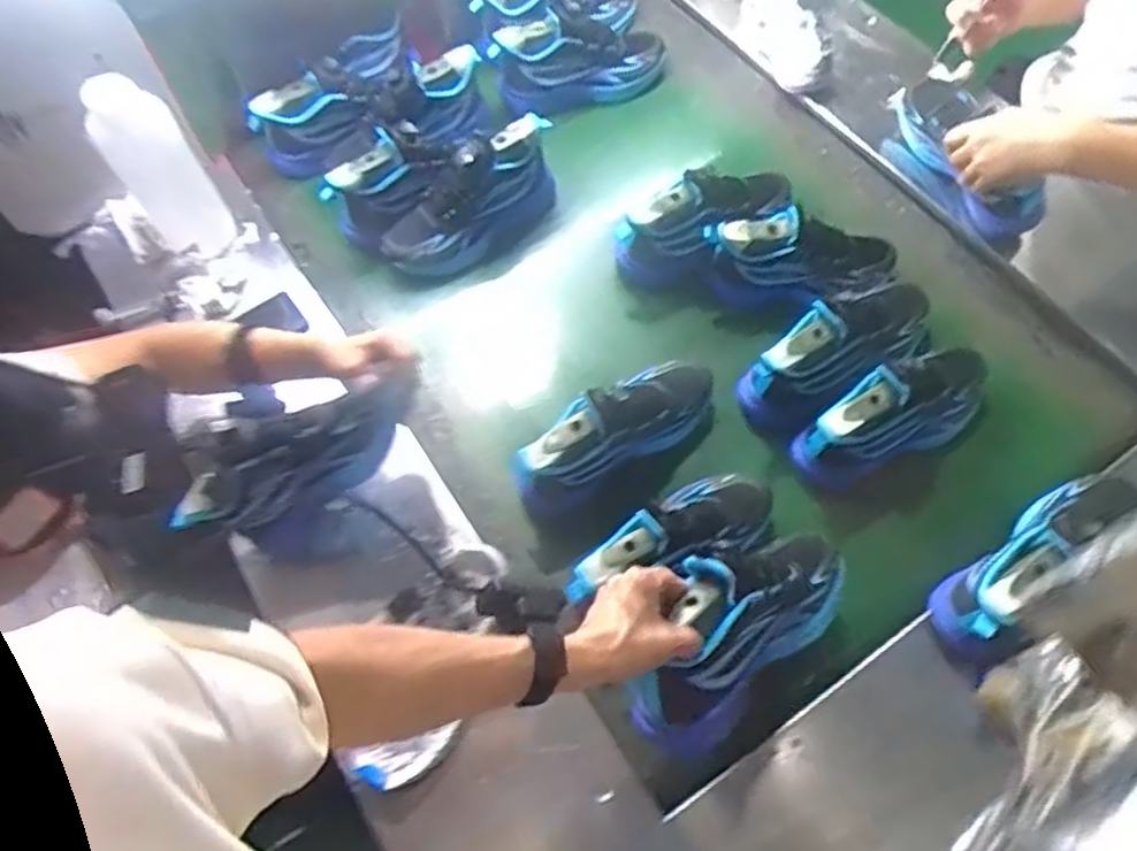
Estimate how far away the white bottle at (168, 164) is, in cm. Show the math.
Opposite edges: (96, 75), (216, 254)
Physical size across the view ≈ 29.0 cm
Size in pixels = sqrt((216 - 96)^2 + (254 - 75)^2) = 216 px
Focal length ≈ 780 px
Distance = focal length * physical size / size in pixels = 780 * 29.0 / 216 = 104.7 cm
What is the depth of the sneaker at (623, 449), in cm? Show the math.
Opposite edges: (516, 481), (714, 383)
Physical size across the view ≈ 26.3 cm
Size in pixels = sqrt((714 - 516)^2 + (481 - 383)^2) = 221 px
Distance = focal length * physical size / size in pixels = 780 * 26.3 / 221 = 92.8 cm
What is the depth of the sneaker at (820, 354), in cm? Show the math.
Opposite edges: (740, 410), (924, 293)
Physical size across the view ≈ 27.0 cm
Size in pixels = sqrt((924 - 740)^2 + (410 - 293)^2) = 218 px
Distance = focal length * physical size / size in pixels = 780 * 27.0 / 218 = 96.6 cm
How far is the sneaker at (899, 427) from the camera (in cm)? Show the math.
Opposite edges: (790, 459), (987, 372)
Physical size across the view ≈ 25.5 cm
Size in pixels = sqrt((987 - 790)^2 + (459 - 372)^2) = 215 px
Distance = focal length * physical size / size in pixels = 780 * 25.5 / 215 = 92.5 cm
